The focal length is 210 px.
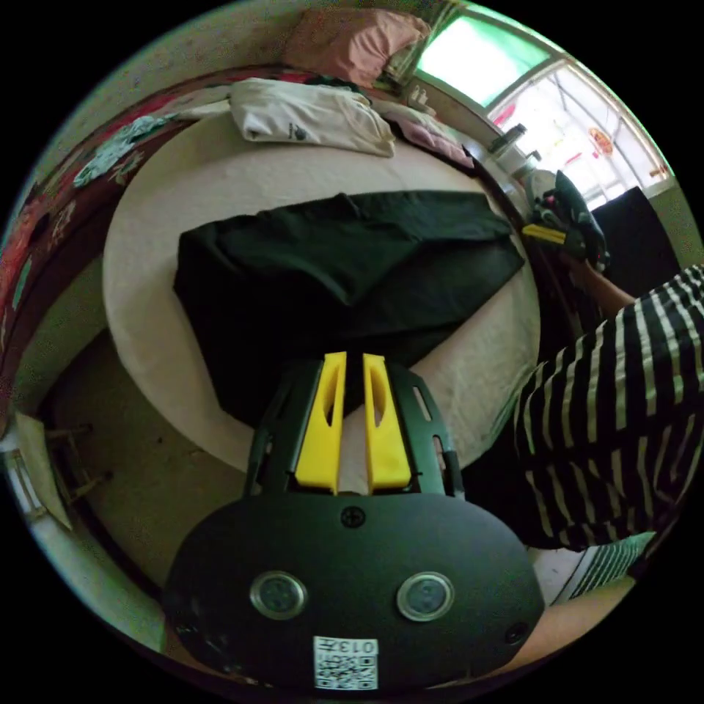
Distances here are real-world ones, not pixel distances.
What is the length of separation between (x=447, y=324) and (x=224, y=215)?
0.358 meters

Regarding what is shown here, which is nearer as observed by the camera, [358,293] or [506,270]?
[358,293]

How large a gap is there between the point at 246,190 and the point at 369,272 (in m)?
0.236

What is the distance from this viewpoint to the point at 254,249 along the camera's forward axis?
0.690ft

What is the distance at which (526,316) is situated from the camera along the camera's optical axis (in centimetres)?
44.8

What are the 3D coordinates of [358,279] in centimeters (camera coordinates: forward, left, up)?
(26.0, -0.6, 10.2)

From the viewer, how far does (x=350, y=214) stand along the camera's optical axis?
275 mm

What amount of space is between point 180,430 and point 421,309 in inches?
13.20

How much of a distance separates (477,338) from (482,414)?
0.456 feet

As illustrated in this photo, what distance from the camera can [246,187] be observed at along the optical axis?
0.740 ft

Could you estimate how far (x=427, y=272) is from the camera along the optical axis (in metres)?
0.305

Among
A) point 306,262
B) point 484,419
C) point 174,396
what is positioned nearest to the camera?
point 174,396

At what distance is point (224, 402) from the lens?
175 mm

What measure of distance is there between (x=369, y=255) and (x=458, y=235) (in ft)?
0.843

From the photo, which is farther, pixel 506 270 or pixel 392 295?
pixel 506 270

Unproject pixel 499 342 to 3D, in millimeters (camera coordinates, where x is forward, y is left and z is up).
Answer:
(367, -301, 32)

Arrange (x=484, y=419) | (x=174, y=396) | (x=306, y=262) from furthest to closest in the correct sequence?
(x=484, y=419) > (x=306, y=262) > (x=174, y=396)

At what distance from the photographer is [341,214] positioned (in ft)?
0.884

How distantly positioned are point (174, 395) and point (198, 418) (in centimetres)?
3.7

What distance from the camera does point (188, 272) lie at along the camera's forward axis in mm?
175

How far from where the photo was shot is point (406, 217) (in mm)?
325

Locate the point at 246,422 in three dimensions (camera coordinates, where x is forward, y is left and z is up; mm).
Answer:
(189, 112, -67)
